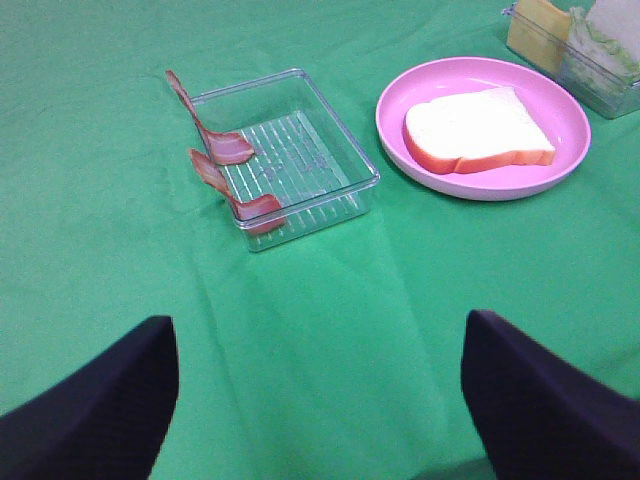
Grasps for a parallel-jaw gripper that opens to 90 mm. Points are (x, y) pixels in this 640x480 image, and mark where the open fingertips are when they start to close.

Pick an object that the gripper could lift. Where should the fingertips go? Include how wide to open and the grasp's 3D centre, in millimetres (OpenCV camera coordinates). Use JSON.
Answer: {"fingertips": [[160, 104], [199, 107]], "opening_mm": 40, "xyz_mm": [-134, -109, 481]}

